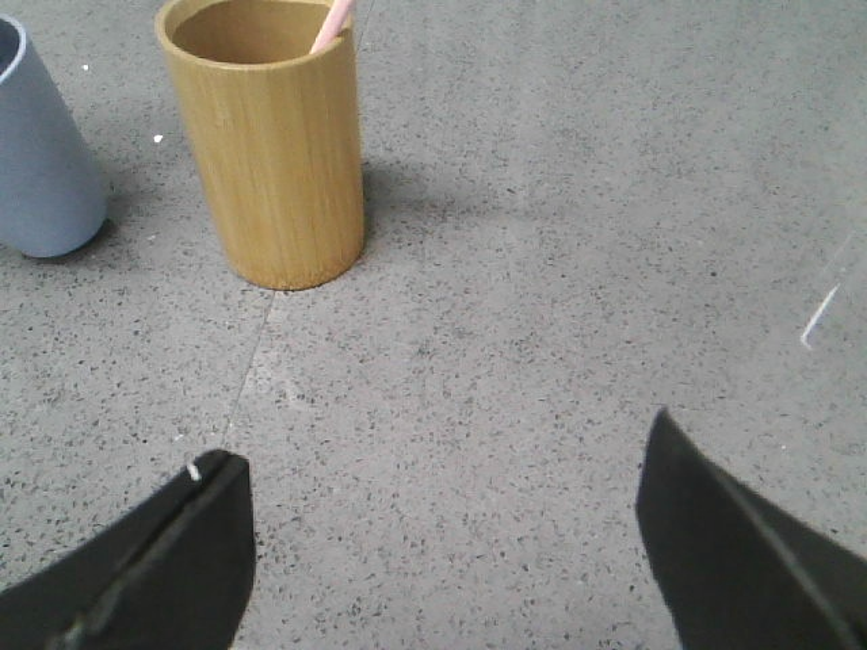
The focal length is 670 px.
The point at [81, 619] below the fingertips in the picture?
Yes.
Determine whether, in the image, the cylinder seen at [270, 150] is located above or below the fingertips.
In the image, the cylinder seen at [270, 150] is above the fingertips.
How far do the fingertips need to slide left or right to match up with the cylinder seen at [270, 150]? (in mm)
Probably 74 mm to the left.
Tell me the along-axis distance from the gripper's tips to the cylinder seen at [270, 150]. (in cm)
The cylinder seen at [270, 150]: 19.8 cm.
